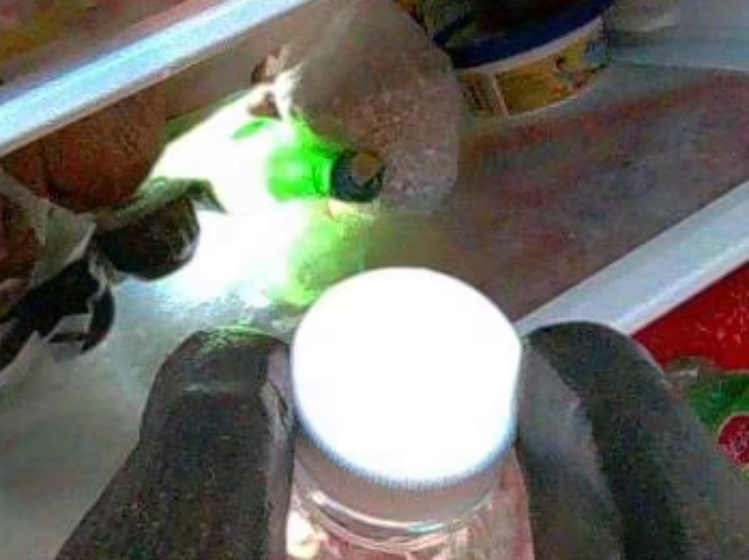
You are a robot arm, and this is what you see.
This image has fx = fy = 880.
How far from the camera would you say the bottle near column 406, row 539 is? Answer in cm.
That's 10.6 centimetres.
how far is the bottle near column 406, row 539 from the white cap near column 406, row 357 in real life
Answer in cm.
Close to 2.5 centimetres.
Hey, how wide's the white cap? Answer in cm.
It's about 2.4 centimetres across.
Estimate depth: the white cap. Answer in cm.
I'd estimate 9.6 centimetres.
